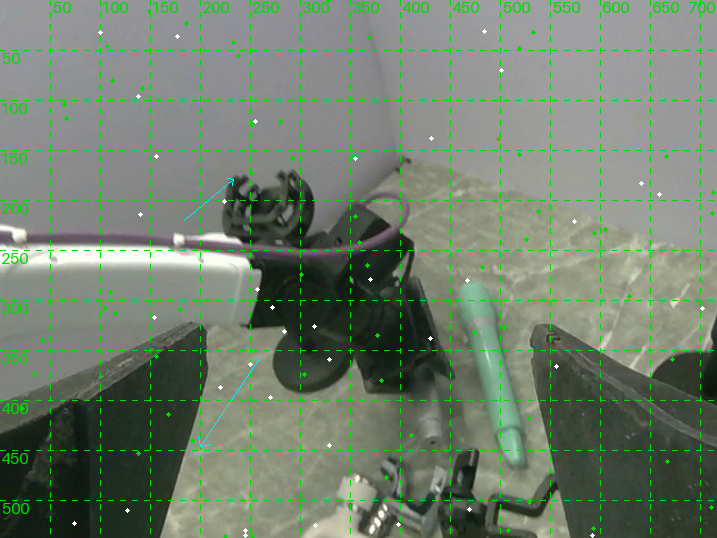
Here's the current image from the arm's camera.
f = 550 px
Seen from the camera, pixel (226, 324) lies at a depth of 42.0cm.
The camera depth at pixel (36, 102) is 61.1cm.
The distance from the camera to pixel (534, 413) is 59.7cm.
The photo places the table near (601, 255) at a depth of 72.2cm.
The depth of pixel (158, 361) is 12.1cm.
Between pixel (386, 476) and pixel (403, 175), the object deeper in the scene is pixel (403, 175).
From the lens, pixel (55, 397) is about 9.6cm away.
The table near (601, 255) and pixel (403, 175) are 38.0cm apart.
